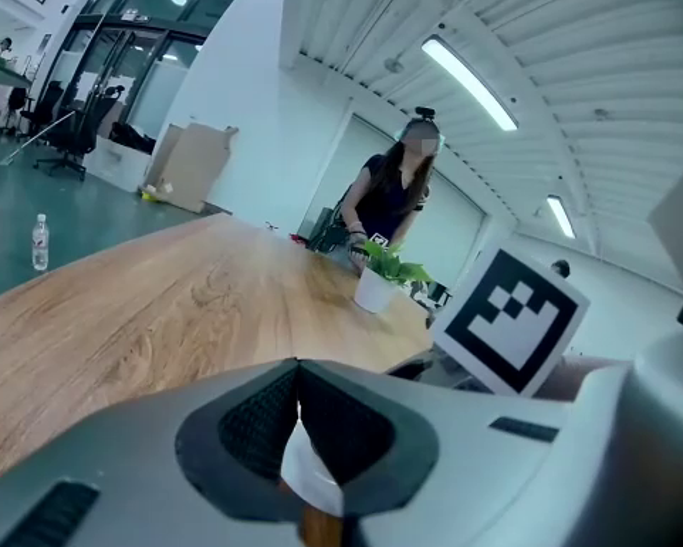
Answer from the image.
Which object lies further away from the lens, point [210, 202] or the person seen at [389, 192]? Point [210, 202].
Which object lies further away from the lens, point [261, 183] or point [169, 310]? Point [261, 183].
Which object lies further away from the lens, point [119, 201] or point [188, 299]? Point [119, 201].
